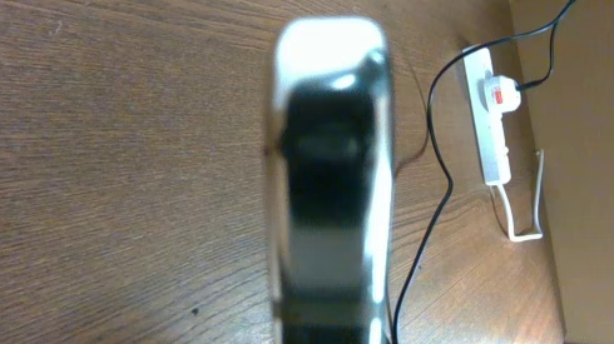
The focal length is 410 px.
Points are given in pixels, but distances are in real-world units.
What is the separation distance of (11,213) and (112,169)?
4.2cm

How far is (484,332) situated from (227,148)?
16.85 inches

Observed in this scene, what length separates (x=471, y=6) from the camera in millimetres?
660

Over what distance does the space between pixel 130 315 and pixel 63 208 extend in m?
0.055

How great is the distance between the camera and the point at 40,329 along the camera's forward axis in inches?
6.39

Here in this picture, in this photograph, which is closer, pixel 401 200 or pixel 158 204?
pixel 158 204

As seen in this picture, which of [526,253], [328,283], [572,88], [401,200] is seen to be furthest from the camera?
[572,88]

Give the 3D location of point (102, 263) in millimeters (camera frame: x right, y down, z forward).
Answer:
(-88, 40, 182)

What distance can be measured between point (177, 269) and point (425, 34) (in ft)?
1.359

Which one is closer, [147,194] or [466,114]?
[147,194]

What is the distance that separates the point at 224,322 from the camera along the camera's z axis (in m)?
0.222

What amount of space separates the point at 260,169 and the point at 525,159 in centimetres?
69.8

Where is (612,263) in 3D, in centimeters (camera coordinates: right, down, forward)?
(62.0, 18.6, 76.7)

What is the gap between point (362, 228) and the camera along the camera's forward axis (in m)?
0.057

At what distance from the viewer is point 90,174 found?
186mm

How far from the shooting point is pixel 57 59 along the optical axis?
0.183 metres

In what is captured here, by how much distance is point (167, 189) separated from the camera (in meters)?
0.211

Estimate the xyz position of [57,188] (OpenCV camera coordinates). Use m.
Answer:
(-0.102, 0.007, 0.175)

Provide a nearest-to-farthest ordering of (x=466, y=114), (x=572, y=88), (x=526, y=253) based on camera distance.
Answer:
(x=466, y=114) < (x=526, y=253) < (x=572, y=88)

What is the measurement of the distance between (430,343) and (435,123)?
0.245 m

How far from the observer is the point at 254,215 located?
249 mm

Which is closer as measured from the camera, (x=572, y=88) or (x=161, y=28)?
(x=161, y=28)

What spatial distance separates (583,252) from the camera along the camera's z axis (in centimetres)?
79.9
